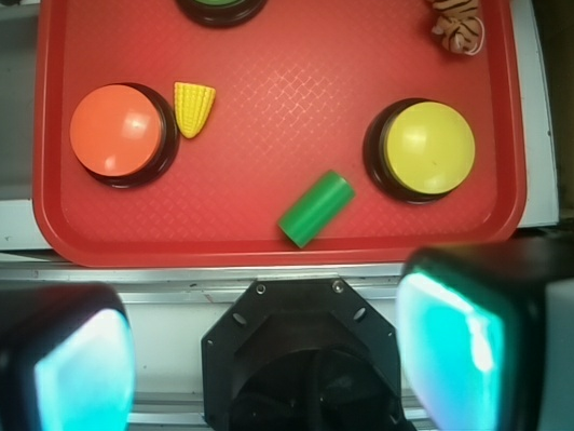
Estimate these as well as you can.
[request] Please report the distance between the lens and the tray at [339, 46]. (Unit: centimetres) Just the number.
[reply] 30.5
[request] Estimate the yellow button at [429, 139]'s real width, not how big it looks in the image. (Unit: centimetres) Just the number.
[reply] 7.0
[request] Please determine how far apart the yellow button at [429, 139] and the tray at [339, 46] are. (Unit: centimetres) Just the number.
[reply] 11.2
